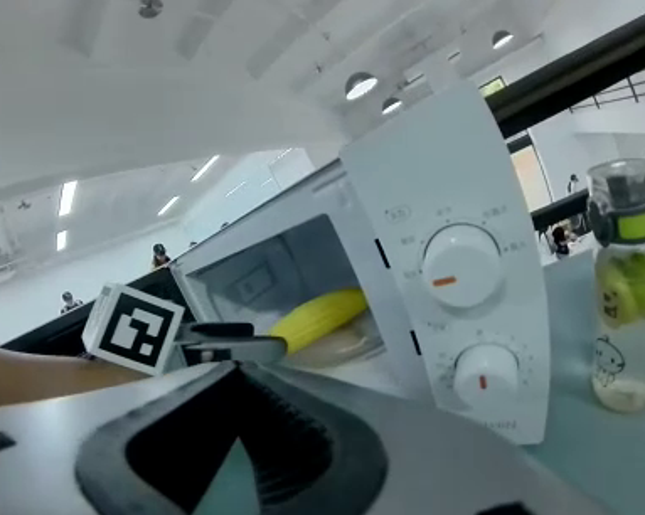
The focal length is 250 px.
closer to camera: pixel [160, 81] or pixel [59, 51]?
Pixel [59, 51]
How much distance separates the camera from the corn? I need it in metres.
0.355 m
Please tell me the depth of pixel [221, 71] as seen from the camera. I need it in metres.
3.055 m
